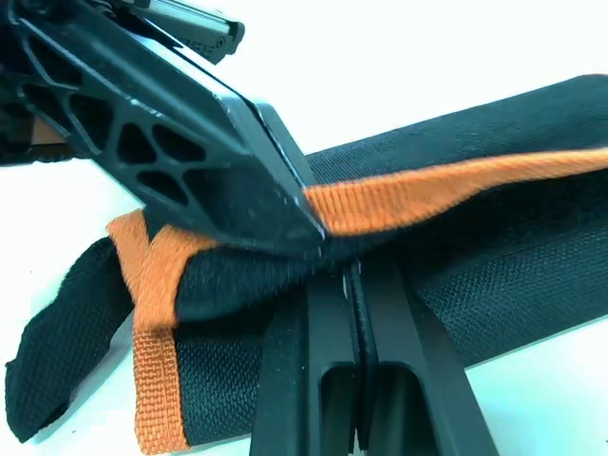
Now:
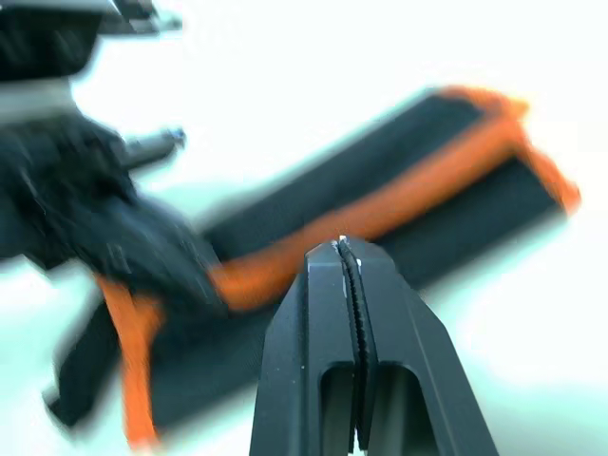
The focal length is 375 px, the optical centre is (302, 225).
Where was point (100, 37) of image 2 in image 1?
out of view
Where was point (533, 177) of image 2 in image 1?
out of view
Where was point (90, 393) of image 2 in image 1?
[69, 380]
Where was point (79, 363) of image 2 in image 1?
[56, 333]
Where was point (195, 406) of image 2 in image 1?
[236, 422]
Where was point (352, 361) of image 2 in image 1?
on the gripper
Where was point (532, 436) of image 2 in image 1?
out of view
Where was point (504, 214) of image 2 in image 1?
out of view
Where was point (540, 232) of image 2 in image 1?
out of view
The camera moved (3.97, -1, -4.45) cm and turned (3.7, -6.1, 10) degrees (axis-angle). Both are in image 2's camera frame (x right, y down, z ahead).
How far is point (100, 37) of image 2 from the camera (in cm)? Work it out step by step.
Match in image 1: out of view, so can't triangulate
Depth ≈ 11.7 cm
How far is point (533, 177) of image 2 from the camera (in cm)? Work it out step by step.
Match in image 1: out of view, so can't triangulate
Depth ≈ 13.0 cm
